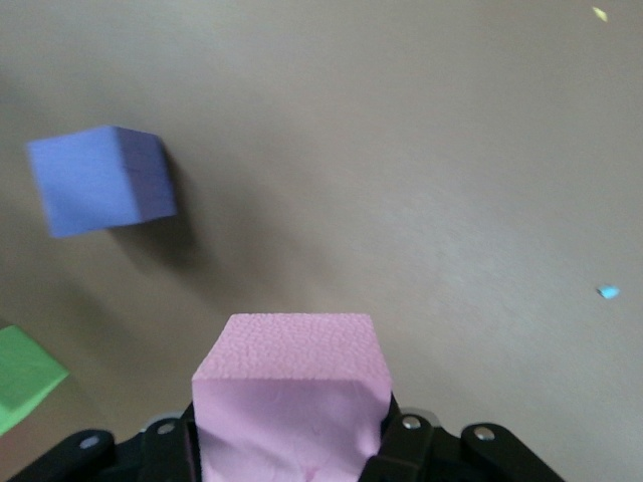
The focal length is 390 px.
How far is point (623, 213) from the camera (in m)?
0.29
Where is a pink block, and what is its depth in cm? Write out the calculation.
Location: (291, 389)
Edge pixels: (193, 398), (389, 398)
Size in pixels = 389 − 193 = 196 px
Physical size ≈ 5.9 cm
Depth = focal length × physical size / size in pixels = 390 × 5.9 / 196 = 11.7 cm
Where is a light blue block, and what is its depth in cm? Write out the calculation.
Location: (101, 176)
Edge pixels: (91, 129), (112, 226)
Size in pixels = √((112 − 91)² + (226 − 129)²) = 99 px
Physical size ≈ 6.1 cm
Depth = focal length × physical size / size in pixels = 390 × 6.1 / 99 = 24.0 cm
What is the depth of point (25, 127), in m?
0.29
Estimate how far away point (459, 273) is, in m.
0.30
